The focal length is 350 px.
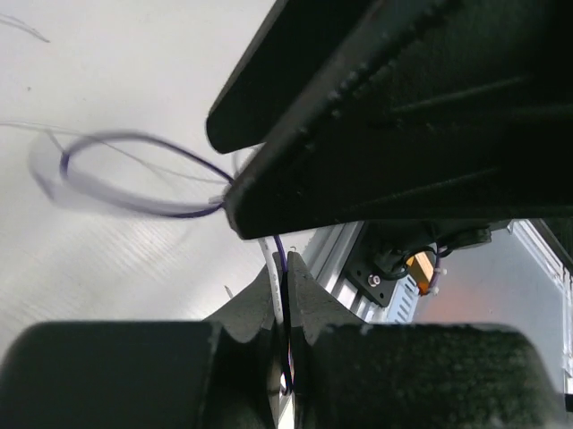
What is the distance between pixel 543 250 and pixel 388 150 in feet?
2.712

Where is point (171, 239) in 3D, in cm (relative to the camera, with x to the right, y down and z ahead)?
(-9.5, 1.6, 28.3)

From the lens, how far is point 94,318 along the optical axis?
23.6 centimetres

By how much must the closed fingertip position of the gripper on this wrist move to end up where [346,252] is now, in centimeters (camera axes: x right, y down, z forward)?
(6.5, 1.9, 23.8)

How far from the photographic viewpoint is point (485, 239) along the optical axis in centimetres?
33.3

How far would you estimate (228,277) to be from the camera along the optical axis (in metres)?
0.302

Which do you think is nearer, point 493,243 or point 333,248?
point 333,248

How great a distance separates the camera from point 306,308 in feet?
0.284

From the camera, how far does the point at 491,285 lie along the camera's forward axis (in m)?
0.553

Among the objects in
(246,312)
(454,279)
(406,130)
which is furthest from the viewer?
(454,279)

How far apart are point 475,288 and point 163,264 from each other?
1.511 ft

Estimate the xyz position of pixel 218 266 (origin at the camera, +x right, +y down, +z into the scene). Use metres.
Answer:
(-0.060, 0.040, 0.300)

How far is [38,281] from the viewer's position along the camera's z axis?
22.4 centimetres

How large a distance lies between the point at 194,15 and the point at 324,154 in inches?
15.19

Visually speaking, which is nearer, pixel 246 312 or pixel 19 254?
pixel 246 312

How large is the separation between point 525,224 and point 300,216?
30.94 inches

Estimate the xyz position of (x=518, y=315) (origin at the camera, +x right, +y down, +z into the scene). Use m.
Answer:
(0.383, 0.158, 0.579)

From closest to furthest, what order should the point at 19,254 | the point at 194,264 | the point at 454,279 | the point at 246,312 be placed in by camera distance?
the point at 246,312, the point at 19,254, the point at 194,264, the point at 454,279

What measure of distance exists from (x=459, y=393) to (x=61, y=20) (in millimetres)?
373

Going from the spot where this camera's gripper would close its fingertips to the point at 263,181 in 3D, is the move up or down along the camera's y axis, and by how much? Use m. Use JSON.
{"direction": "up", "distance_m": 0.024}

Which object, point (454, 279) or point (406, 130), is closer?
point (406, 130)

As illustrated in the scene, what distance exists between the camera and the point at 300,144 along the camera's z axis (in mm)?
62

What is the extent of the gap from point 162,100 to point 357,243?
0.814 feet

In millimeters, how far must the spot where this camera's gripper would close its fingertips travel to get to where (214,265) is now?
162

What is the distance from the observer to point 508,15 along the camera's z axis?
1.91 inches

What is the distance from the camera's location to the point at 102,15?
30.9cm

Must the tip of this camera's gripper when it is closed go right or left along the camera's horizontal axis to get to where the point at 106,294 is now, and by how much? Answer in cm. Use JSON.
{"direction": "left", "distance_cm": 12.6}
